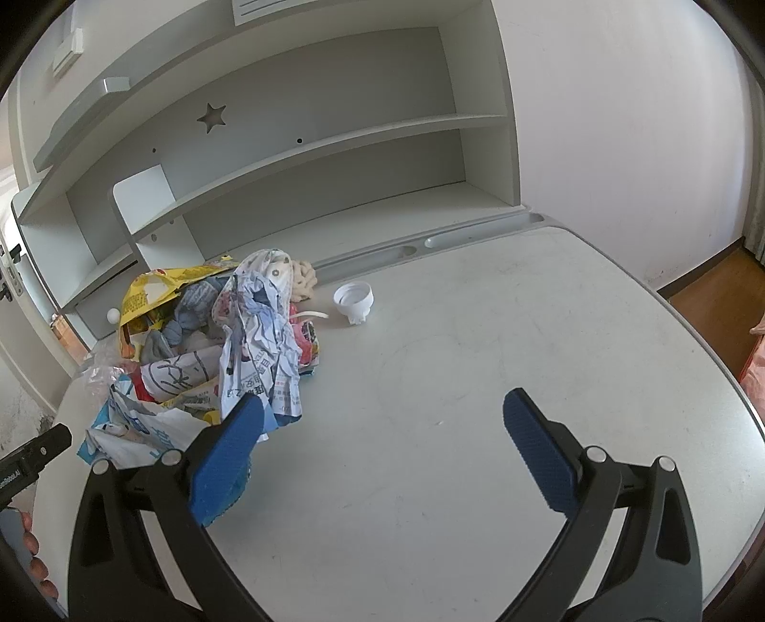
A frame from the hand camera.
width of the white cap @ (354, 296) in scene = 31mm.
the white cap @ (354, 296) vs the yellow wrapper @ (158, 291) nearer camera = The yellow wrapper.
